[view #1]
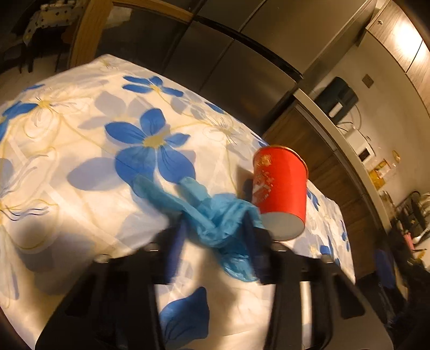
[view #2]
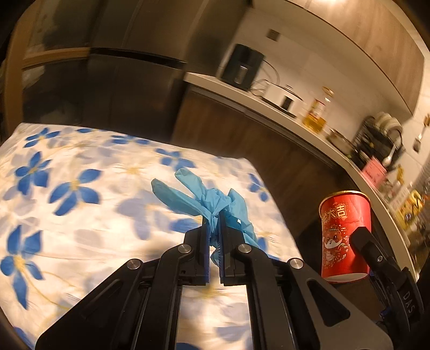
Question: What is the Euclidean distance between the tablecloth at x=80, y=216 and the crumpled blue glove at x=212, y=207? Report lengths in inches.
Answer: 7.5 in.

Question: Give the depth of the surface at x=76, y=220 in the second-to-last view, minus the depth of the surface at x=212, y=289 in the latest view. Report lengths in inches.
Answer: -4.0 in.

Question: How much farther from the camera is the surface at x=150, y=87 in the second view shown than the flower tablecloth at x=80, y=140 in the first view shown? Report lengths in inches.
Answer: 21.9 in.

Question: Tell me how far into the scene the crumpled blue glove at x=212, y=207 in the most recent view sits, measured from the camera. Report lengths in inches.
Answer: 4.7 in.

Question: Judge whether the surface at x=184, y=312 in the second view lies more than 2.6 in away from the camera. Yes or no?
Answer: Yes.

